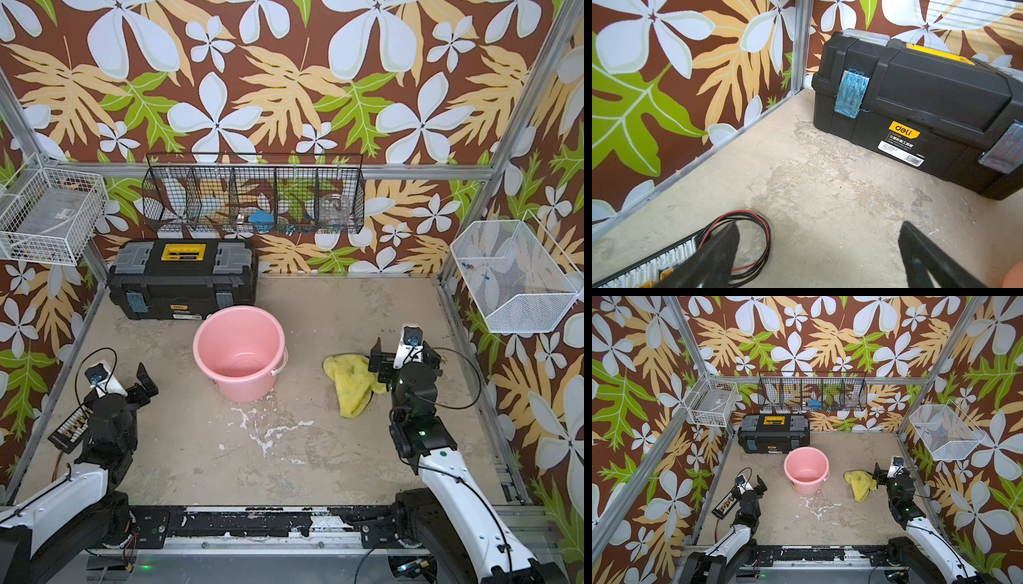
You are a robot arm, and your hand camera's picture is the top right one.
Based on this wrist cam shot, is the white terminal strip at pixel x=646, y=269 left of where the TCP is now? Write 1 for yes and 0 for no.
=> 1
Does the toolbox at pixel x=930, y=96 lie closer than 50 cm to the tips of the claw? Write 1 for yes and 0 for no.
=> 1
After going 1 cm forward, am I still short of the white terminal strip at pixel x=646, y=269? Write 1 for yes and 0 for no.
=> 1
